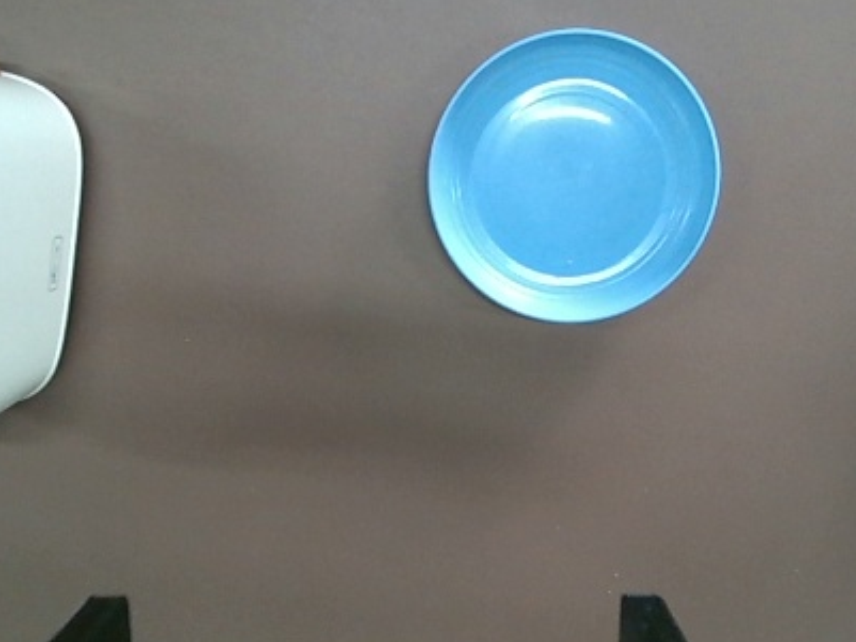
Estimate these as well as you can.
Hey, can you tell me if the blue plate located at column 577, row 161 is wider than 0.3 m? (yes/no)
no
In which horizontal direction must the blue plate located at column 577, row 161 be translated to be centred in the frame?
left
